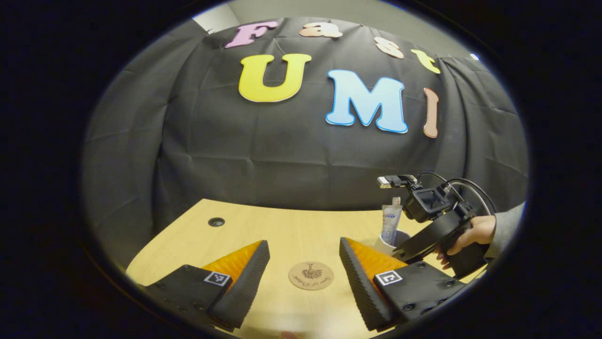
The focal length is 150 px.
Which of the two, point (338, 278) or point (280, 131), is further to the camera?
point (280, 131)

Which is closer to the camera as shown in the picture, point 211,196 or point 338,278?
point 338,278

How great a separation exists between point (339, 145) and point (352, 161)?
0.10 m

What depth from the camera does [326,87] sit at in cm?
59.0

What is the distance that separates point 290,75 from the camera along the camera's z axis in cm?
58.1

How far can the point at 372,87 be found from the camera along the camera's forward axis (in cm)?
57.2

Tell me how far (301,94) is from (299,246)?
0.67 meters

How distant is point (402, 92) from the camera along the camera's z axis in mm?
553

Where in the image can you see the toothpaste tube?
(391, 221)

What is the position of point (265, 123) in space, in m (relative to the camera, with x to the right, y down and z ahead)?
(-0.161, -0.245, 0.620)

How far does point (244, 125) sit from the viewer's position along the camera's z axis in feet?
2.02

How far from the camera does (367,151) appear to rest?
0.64 metres

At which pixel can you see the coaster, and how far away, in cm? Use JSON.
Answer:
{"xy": [310, 275], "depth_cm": 25.6}

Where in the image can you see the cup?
[387,243]

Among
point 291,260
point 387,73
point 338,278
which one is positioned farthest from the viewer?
point 387,73

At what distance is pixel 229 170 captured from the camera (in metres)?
0.65

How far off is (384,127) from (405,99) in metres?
0.26

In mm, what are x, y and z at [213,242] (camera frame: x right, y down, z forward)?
(-243, 219, 318)

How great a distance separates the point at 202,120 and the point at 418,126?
1113 mm

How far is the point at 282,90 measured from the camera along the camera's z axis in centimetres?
59.7
